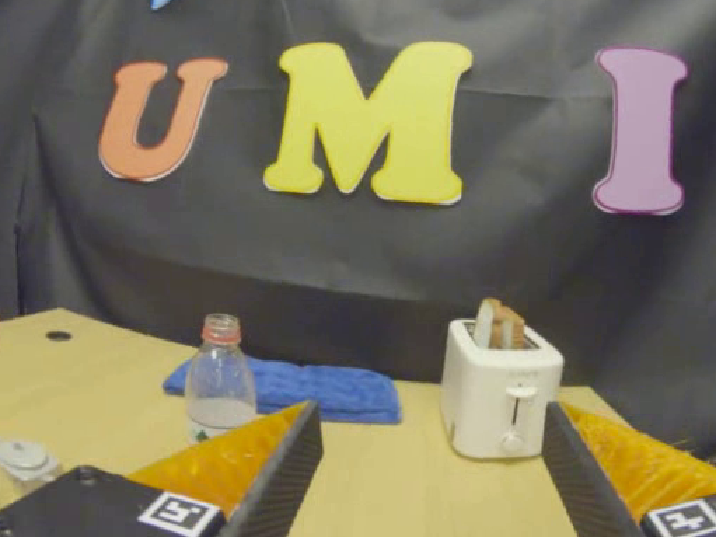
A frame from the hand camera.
> Work out how far the bottle seen at (220, 379) is from the camera's viewpoint. Use cm. A rough figure will do.
35 cm.
> Give me the range from the camera to pixel (349, 58). Use cm. A rough figure will do.
74 cm.
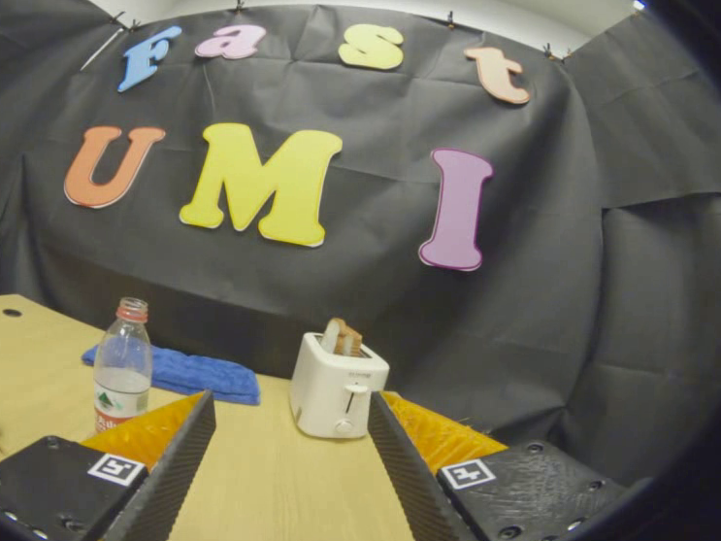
> Work out how far pixel (343, 117) is from the camera's viewpoint. Use cm. A rough figure will do.
70 cm.
> Give me the range from the camera to the white toaster seen at (339, 385). Use cm. A rough figure will do.
46 cm.
